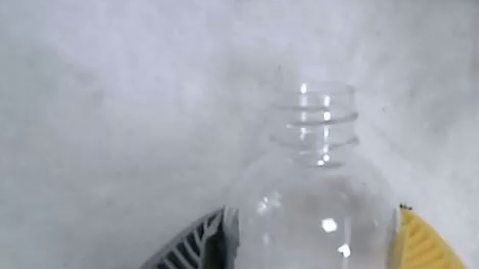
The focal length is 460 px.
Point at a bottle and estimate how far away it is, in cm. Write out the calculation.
Position in the image: (312, 221)
Edge pixels: (227, 240), (390, 240)
Span in pixels = 390 - 227 = 163 px
Real span ≈ 4.8 cm
Distance from the camera = focal length * real span / span in pixels = 460 * 4.8 / 163 = 13.5 cm
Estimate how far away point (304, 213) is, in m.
0.133
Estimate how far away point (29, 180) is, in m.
0.138
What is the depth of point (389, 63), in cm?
12.1
